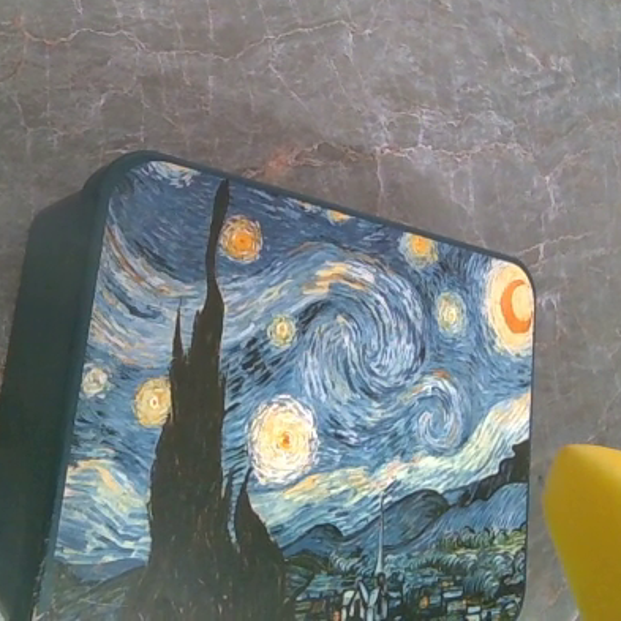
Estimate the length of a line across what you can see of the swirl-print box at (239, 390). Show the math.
Physical size ≈ 18.0 cm
Opposite edges: (4, 383), (530, 400)
Apparent size = √((530 - 4)² + (400 - 383)²) = 526 px
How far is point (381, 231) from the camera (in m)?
0.192
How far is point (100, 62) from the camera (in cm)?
22.9
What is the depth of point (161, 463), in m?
0.147
